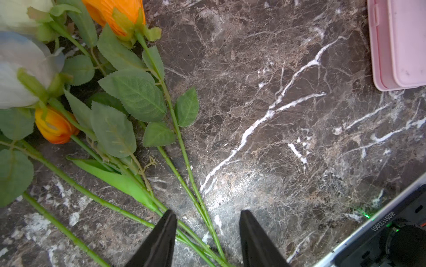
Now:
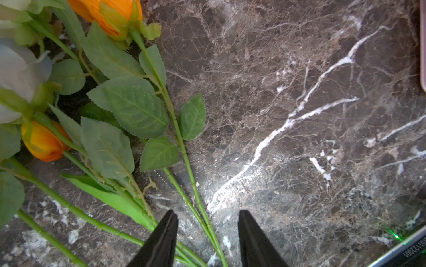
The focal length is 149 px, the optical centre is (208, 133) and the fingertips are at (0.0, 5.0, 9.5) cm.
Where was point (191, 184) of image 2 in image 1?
[186, 167]
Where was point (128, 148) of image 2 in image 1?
[131, 131]
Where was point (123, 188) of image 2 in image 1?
[125, 166]
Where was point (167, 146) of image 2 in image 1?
[165, 129]
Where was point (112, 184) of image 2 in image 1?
[116, 163]
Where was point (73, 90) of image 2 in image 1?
[83, 81]
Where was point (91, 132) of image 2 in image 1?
[99, 115]
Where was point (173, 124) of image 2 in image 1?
[170, 112]
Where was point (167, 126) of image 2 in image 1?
[165, 114]
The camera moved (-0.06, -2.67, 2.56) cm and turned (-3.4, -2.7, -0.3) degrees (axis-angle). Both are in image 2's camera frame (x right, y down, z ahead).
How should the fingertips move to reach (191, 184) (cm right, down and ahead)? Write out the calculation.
In image 1: (186, 167)
Lens distortion: small
Without the rotation = (186, 167) rotated by (3.4, 2.7, 0.3) degrees = (193, 158)
Parallax in y = 158 - 184 = -26 px
Pixels from centre = 158 - 133 = 25 px
Depth = (focal length × move down - pixels from centre × move ahead) / parallax = (149 × (-2.67) - 25 × 2.56) / (-26) = (-397.83 - 64) / (-26) = -461.83 / (-26) = 17.8 cm
Right of the camera ≈ -2.0 cm
Down from the camera ≈ 5.7 cm
Offset = (right, down, depth) - fingertips = (-2.0, 5.7, 17.8) - (0.0, 5.0, 9.5) = (-2.0, 0.7, 8.3) cm
Between the fingers? no
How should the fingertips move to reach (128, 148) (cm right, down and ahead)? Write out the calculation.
In image 1: (131, 131)
Lens distortion: small
Without the rotation = (131, 131) rotated by (3.4, 2.7, 0.3) degrees = (140, 122)
Parallax in y = 122 - 148 = -26 px
Pixels from centre = 122 - 133 = -11 px
Depth = (focal length × move down - pixels from centre × move ahead) / parallax = (149 × (-2.67) - (-11) × 2.56) / (-26) = (-397.83 - (-28.16)) / (-26) = -369.67 / (-26) = 14.2 cm
Right of the camera = (x - centre x) × depth / focal length = (128 - 208) × 14.2 / 149 = -7.6 cm
Down from the camera = (y - centre y) × depth / focal length = (148 - 133) × 14.2 / 149 = 1.4 cm
Offset = (right, down, depth) - fingertips = (-7.6, 1.4, 14.2) - (0.0, 5.0, 9.5) = (-7.6, -3.6, 4.7) cm
Between the fingers? no
